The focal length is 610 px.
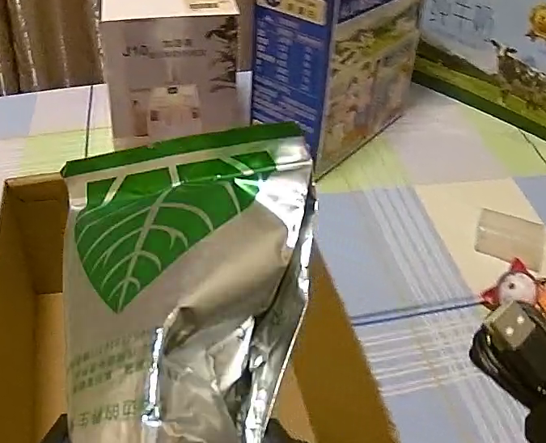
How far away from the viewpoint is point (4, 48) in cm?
150.4

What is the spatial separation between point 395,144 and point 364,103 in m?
0.090

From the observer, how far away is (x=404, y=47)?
0.692 metres

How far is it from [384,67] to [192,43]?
9.04 inches

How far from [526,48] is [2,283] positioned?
2.282 ft

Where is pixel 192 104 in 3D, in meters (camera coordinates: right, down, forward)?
(-0.081, -0.123, 0.619)

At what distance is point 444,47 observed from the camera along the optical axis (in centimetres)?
81.1

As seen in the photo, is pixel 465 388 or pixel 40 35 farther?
pixel 40 35

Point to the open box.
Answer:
(20, 290)

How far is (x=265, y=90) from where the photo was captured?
0.626m

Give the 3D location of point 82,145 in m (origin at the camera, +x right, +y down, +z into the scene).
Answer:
(-0.220, -0.093, 0.679)

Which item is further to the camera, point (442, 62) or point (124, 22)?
point (442, 62)

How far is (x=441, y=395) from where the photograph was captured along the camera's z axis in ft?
1.536

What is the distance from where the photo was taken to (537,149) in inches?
30.33

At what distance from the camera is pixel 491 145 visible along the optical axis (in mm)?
764

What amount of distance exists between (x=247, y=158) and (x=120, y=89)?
1.535ft

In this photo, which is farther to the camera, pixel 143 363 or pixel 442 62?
pixel 442 62

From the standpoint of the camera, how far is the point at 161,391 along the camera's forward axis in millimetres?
127
